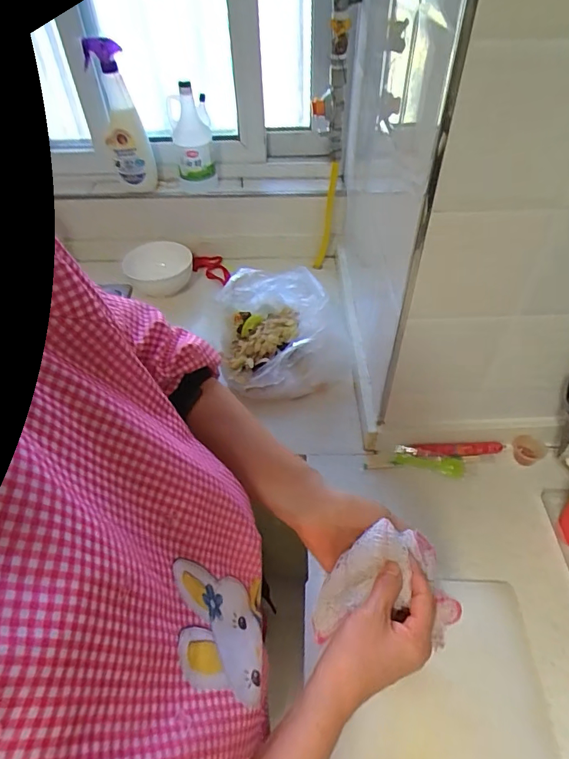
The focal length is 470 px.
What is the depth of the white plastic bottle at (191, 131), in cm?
104.9
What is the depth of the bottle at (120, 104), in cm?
104.1
